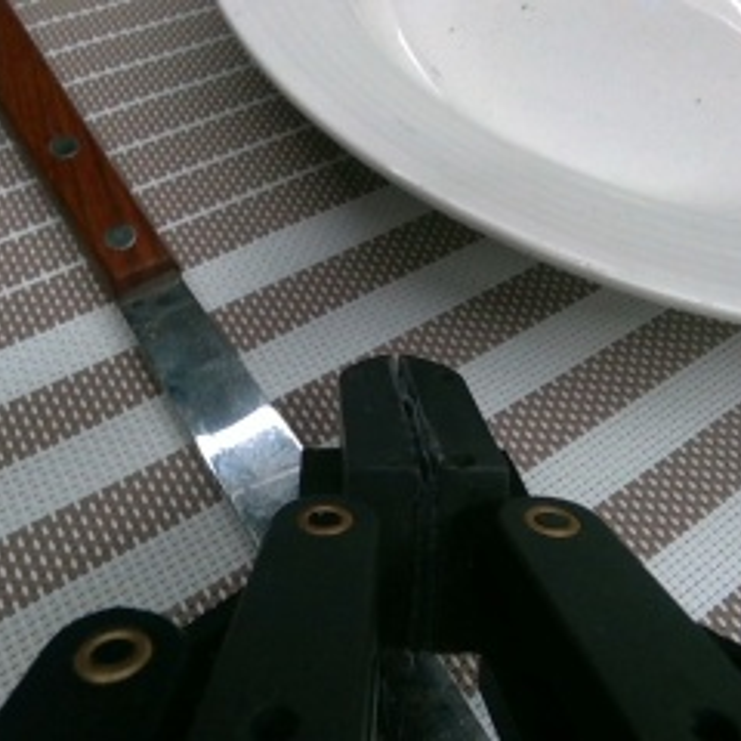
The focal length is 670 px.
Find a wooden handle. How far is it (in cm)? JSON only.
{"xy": [112, 217], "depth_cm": 12.7}
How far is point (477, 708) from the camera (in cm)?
8.1
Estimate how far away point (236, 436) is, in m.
0.112
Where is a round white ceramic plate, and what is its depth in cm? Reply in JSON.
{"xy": [724, 149], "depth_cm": 15.1}
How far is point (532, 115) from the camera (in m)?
0.152
